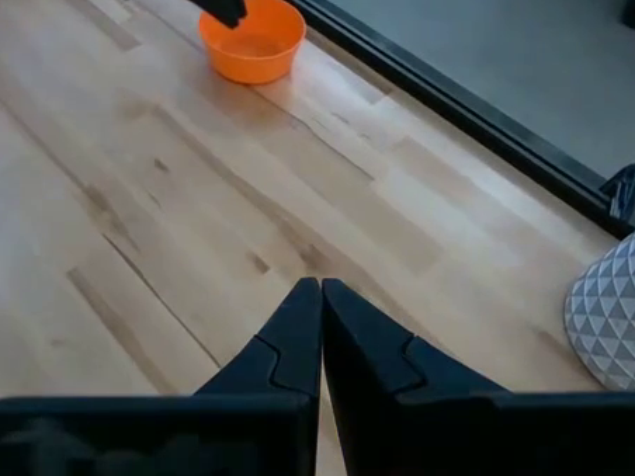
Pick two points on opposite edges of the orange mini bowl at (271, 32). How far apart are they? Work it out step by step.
True size: about 11.8 cm
Edges: (209, 60), (302, 16)
Apparent size = sqrt((302 - 209)^2 + (60 - 16)^2) = 103 px
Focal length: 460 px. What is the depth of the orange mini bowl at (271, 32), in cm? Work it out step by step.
Distance = focal length * true size / apparent size = 460 * 11.8 / 103 = 52.7 cm
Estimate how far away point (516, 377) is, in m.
0.36
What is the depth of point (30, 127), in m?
0.46
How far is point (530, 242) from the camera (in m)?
0.43
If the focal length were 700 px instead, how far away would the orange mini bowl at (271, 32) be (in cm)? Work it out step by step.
Distance = focal length * true size / apparent size = 700 * 11.8 / 103 = 80.2 cm
